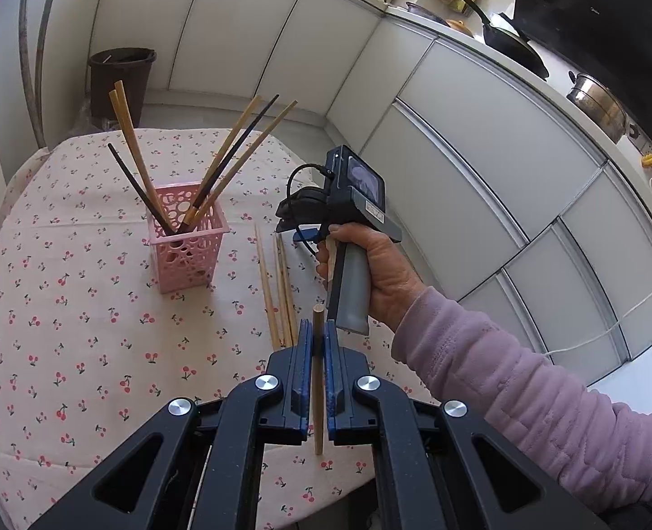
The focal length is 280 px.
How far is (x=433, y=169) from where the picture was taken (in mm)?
834

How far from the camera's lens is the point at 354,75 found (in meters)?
1.10

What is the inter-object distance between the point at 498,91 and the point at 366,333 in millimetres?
819

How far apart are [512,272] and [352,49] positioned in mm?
1153

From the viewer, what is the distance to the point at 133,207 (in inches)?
12.58

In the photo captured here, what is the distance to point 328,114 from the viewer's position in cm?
129.7

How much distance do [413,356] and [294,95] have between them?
1301 millimetres

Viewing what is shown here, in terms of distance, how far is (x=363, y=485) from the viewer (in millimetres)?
245

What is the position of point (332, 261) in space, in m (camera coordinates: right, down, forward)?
(0.007, -0.003, 0.273)

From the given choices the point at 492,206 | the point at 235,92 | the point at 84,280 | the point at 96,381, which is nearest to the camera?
the point at 96,381

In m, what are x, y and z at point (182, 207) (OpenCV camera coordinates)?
(-0.162, -0.065, 0.280)

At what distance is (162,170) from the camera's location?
1.228 ft

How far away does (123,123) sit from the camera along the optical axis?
177 mm

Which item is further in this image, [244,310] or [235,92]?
[235,92]

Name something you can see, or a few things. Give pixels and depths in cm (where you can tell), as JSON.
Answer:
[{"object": "dark bin", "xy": [123, 75], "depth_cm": 53.4}, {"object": "cherry-print tablecloth", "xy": [71, 327]}, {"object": "light wooden chopstick", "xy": [318, 417]}, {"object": "pink perforated basket", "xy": [187, 246], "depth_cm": 23.6}]

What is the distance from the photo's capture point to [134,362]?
221 millimetres

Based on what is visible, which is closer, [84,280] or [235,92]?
[84,280]

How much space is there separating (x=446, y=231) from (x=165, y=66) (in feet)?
4.08
